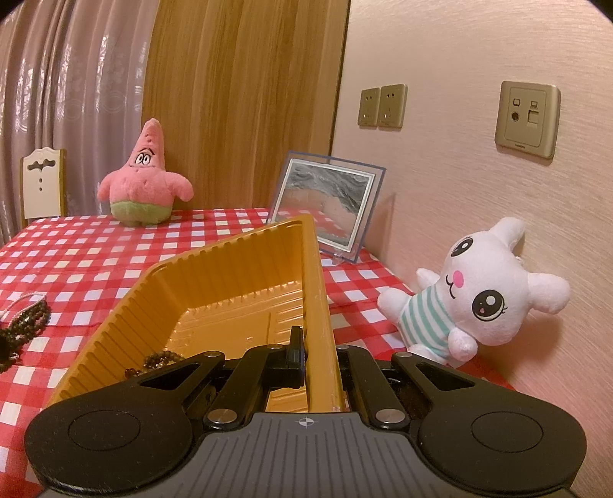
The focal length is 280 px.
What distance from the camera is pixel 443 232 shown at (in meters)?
0.379

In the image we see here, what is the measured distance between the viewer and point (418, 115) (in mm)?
399

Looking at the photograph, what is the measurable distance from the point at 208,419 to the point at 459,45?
1.586ft

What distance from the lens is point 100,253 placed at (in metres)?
0.436

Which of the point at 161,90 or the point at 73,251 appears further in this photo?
the point at 161,90

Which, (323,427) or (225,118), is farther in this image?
(225,118)

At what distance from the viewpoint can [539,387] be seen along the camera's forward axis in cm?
21.4

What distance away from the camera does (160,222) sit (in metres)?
0.586

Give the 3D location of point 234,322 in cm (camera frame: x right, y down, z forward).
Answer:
(-6.8, 5.4, 26.0)

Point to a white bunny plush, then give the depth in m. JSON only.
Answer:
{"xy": [475, 290], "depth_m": 0.216}

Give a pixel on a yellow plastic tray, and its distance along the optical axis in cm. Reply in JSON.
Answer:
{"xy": [229, 283], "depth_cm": 31.8}

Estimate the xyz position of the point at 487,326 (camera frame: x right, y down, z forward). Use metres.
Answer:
(0.154, 0.052, 0.205)

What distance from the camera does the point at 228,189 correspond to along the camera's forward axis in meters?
0.703

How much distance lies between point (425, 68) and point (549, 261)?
354 mm

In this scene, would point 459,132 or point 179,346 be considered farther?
point 459,132

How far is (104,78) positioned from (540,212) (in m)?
1.781

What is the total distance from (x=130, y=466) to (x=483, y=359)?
1.210 feet

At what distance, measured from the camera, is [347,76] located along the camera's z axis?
0.612 meters

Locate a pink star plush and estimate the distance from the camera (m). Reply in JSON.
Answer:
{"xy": [145, 180], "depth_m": 0.519}

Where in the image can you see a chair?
(41, 184)

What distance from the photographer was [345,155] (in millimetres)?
665
